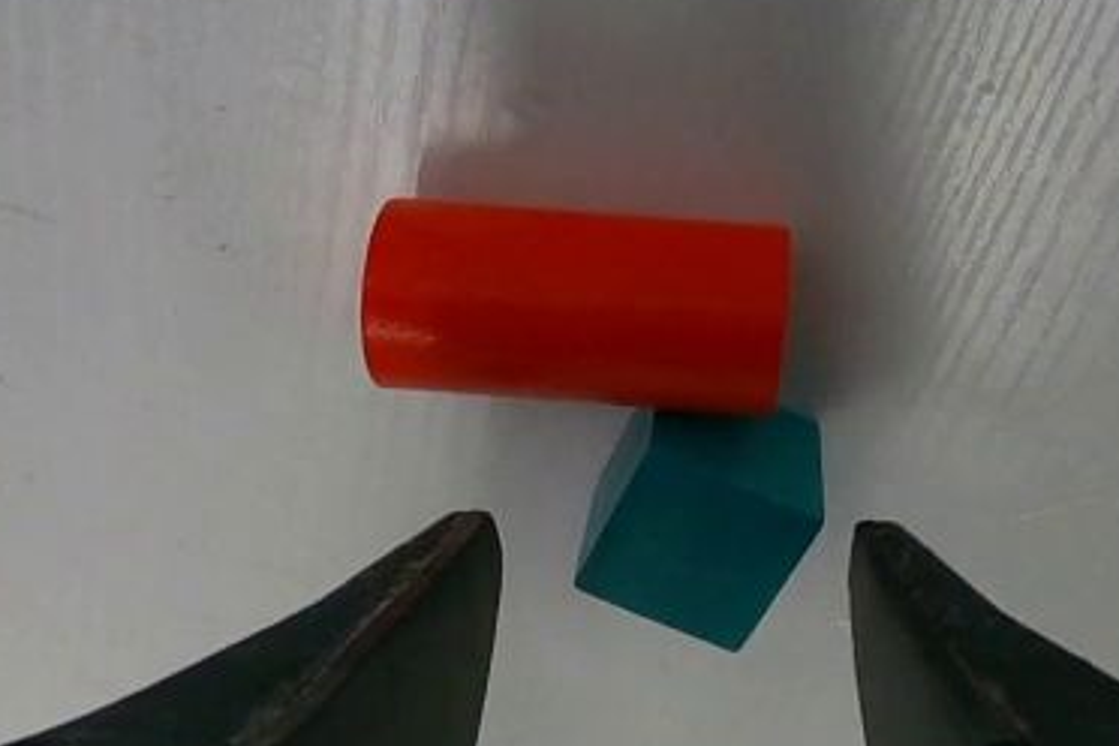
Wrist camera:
When the red cylinder at (x=485, y=299) is spotted after the small teal cube at (x=708, y=506) during a straight side-to-side glance across the photo, toward which side, right or left, is the glance moving?
(A) left
(B) right
-> A
If I'm looking into the lens and want the red cylinder at (x=485, y=299) moved next to the small teal cube at (x=708, y=506), do I move it to my right or left?
(A) right
(B) left
-> B
